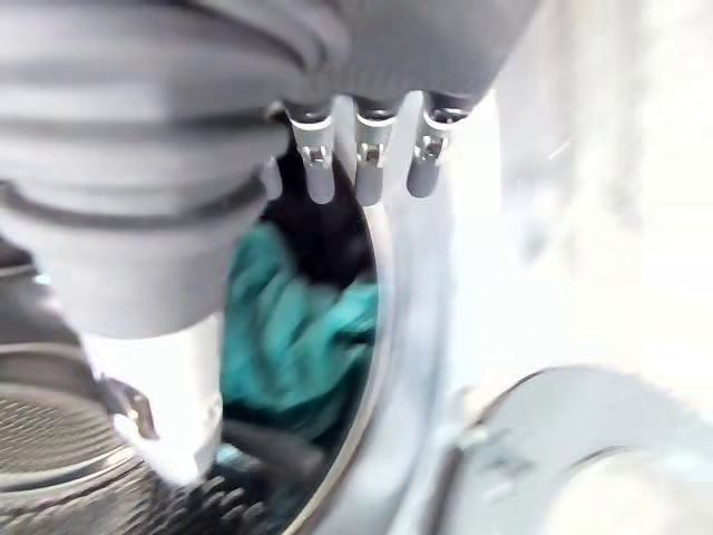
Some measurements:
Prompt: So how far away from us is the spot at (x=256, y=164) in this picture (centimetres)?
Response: Maybe 5.7 cm.

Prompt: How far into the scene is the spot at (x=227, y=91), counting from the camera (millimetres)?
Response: The spot at (x=227, y=91) sits about 48 mm away.

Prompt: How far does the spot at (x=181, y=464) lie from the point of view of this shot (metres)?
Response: Roughly 0.088 m from the viewpoint.

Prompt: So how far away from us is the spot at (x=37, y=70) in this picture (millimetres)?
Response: About 38 mm.

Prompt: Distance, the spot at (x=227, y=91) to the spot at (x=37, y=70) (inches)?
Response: That's roughly 0.8 in.

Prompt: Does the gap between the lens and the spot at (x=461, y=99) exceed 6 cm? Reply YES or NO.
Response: YES

